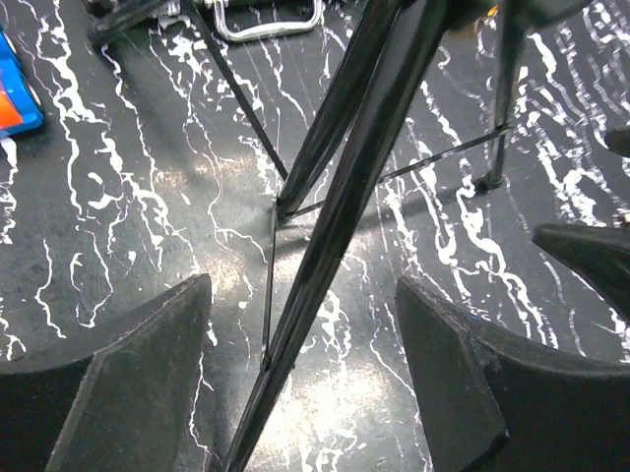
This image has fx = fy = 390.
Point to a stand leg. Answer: [340, 197]
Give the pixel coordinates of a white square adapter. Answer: no white square adapter in this image
